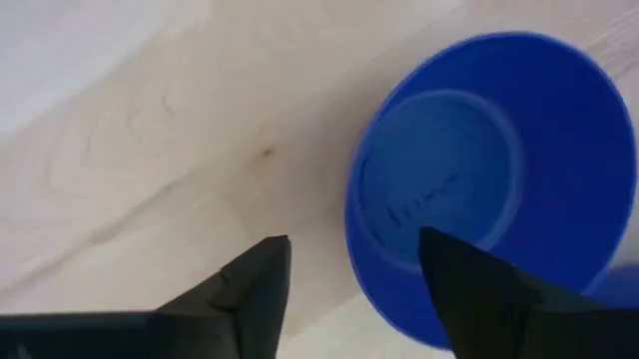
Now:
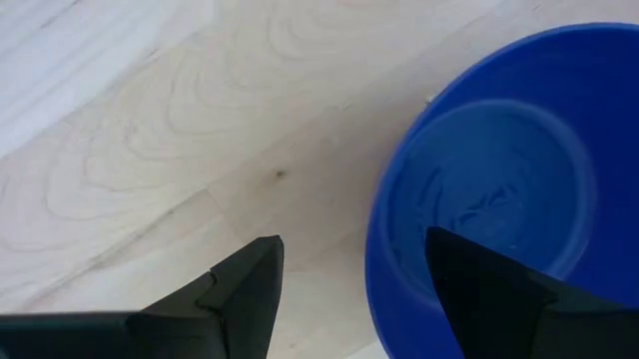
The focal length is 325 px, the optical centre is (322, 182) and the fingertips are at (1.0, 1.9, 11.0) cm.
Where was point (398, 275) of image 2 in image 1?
[373, 238]
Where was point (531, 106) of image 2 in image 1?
[477, 95]
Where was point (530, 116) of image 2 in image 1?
[474, 104]
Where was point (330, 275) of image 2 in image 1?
[315, 242]
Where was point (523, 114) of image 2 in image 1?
[469, 102]
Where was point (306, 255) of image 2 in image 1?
[294, 225]
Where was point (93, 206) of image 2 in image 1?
[94, 184]
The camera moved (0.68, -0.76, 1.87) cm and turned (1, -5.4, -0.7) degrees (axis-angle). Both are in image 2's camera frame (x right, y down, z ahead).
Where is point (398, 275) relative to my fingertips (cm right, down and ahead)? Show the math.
Same point in image 1: (373, 238)
Lens distortion: small
With the camera's turn undone = (373, 238) rotated by (-1, 5.4, 0.7) degrees = (404, 246)
Disparity in y = 246 - 275 = -29 px
Pixels from centre = 246 - 182 = 64 px
Depth = (focal length * move down - pixels from centre * move ahead) / disparity = (325 * (-0.76) - 64 * 1.87) / (-29) = (-247 - 119.68) / (-29) = -366.68 / (-29) = 12.6 cm
Right of the camera = (x - centre x) * depth / focal length = (398 - 322) * 12.6 / 325 = 2.9 cm
Down from the camera = (y - centre y) * depth / focal length = (275 - 182) * 12.6 / 325 = 3.6 cm
Offset = (right, down, depth) - fingertips = (2.9, 3.6, 12.6) - (1.0, 1.9, 11.0) = (1.9, 1.7, 1.6) cm
Between the fingers? no
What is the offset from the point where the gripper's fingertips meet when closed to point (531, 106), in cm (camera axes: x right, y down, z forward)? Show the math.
Same point in image 1: (477, 95)
Lens distortion: small, but there's too little parallax to triangulate reliably
Depth: about 12.4 cm
Right of the camera: about 8.1 cm
Down from the camera: about -3.0 cm
Offset = (right, down, depth) - fingertips = (8.1, -3.0, 12.4) - (1.0, 1.9, 11.0) = (7.1, -4.9, 1.4) cm
Between the fingers? no
